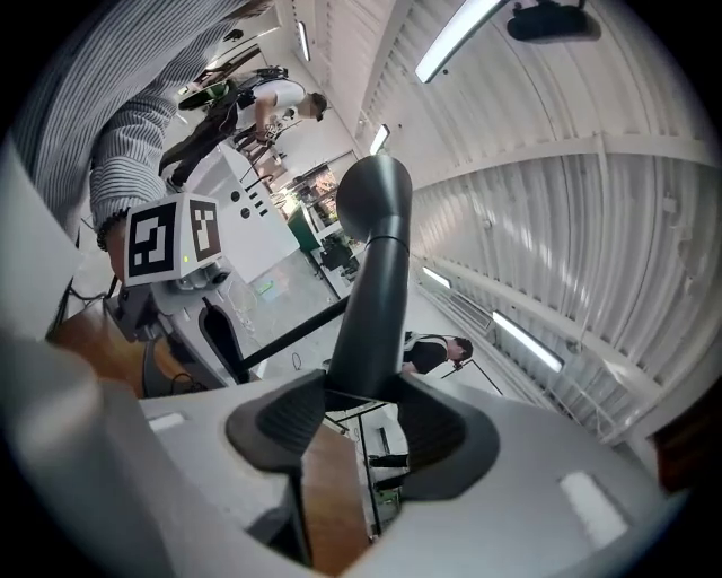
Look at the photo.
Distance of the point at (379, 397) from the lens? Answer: Maybe 83mm.
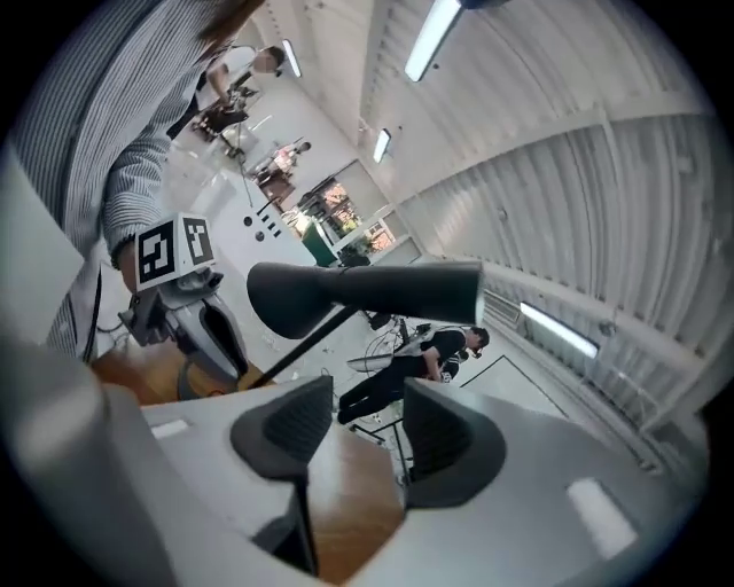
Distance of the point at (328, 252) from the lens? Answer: Maybe 4599mm.
